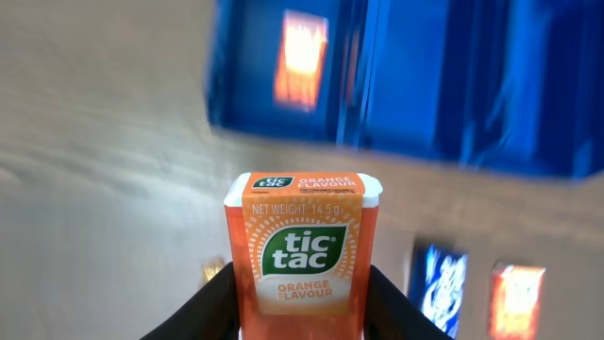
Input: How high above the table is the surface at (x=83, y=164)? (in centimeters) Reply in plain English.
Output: Measured up from the table, the surface at (x=83, y=164) is at 0 centimeters.
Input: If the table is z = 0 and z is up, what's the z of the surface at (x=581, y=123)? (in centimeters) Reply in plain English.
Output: Measured up from the table, the surface at (x=581, y=123) is at 5 centimeters.
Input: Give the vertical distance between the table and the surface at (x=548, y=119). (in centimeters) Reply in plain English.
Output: The surface at (x=548, y=119) is 2 centimeters above the table.
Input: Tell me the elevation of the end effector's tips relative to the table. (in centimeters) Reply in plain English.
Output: The fingertips are 16 centimeters off the table.
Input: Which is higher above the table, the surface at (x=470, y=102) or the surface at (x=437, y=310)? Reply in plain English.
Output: The one that's higher is the surface at (x=470, y=102).
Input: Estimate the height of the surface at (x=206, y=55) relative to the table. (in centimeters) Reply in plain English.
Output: Measured up from the table, the surface at (x=206, y=55) is at 0 centimeters.
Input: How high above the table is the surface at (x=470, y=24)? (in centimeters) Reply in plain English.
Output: The surface at (x=470, y=24) is 4 centimeters above the table.
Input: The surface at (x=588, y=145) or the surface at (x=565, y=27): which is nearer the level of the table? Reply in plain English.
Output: The one that's lower is the surface at (x=565, y=27).
